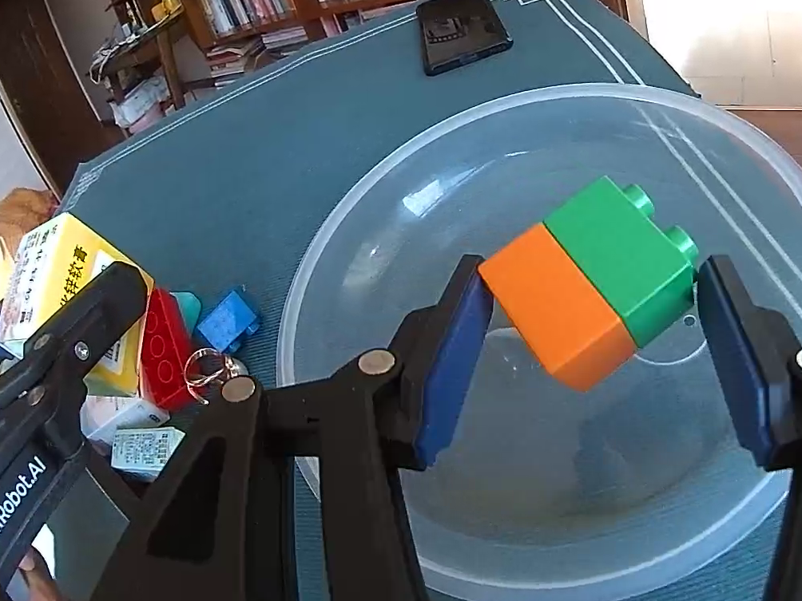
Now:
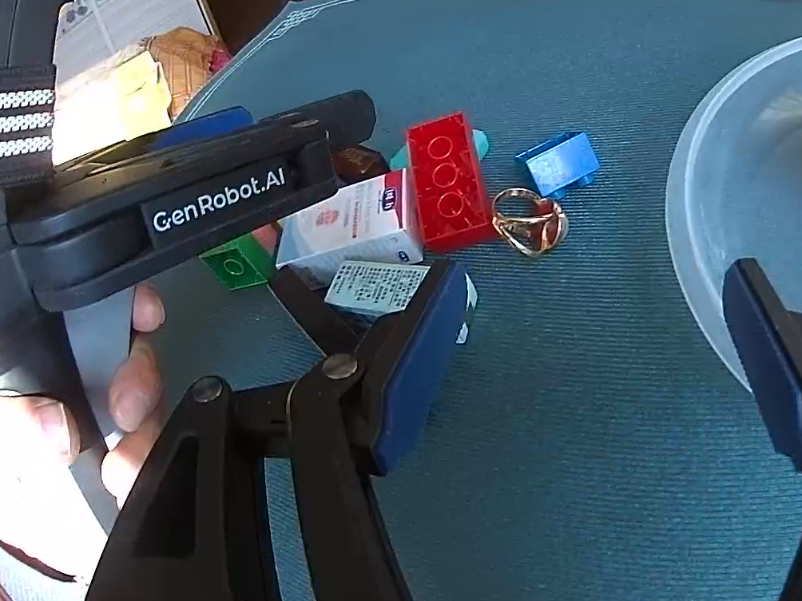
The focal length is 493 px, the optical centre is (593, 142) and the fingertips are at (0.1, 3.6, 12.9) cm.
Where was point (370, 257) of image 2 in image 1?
[130, 425]
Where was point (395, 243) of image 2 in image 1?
[142, 410]
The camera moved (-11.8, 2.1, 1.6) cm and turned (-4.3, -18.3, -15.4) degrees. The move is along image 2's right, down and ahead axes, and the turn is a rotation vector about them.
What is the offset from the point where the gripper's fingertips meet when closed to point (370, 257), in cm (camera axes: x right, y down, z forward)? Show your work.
In image 1: (130, 425)
Lens distortion: too large to triangulate
Depth by eye ~ 20.9 cm
Right of the camera ~ -10.4 cm
Down from the camera ~ 5.4 cm
From the fingertips = (right, down, depth) - fingertips = (-10.4, 5.4, 20.9) - (0.1, 3.6, 12.9) = (-10.5, 1.8, 8.0) cm
Is that point where the fingertips would close? no
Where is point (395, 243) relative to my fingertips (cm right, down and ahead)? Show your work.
In image 1: (142, 410)
Lens distortion: too large to triangulate
Depth by eye ~ 21.0 cm
Right of the camera ~ -9.1 cm
Down from the camera ~ 4.7 cm
From the fingertips = (right, down, depth) - fingertips = (-9.1, 4.7, 21.0) - (0.1, 3.6, 12.9) = (-9.2, 1.1, 8.1) cm
Is that point where the fingertips would close? no
